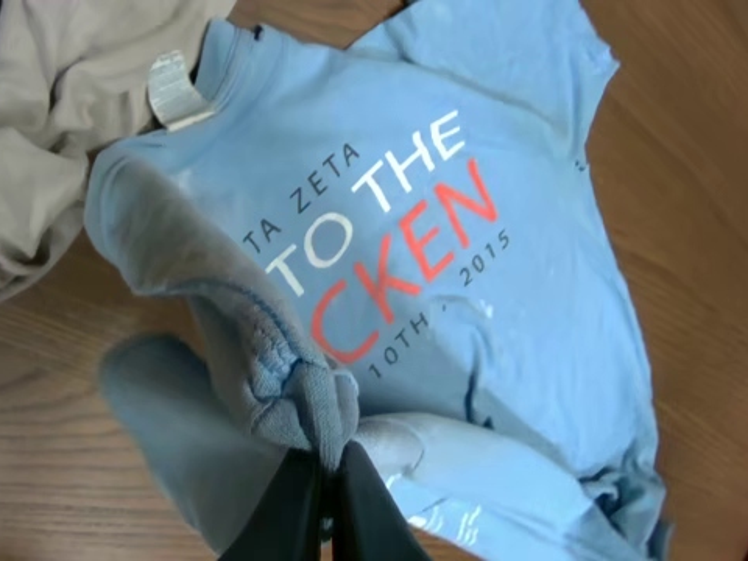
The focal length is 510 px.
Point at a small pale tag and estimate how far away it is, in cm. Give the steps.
Location: (181, 108)
Edges: (151, 105), (190, 82)
Apparent size = sqrt((190 - 151)^2 + (105 - 82)^2) = 45 px
Actual size: about 2.4 cm
Depth = focal length * actual size / apparent size = 510 * 2.4 / 45 = 27.2 cm
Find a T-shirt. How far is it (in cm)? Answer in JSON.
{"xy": [382, 164], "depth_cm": 32.9}
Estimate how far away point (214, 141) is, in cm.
28.3
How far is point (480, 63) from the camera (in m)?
0.364
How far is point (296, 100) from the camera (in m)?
0.302
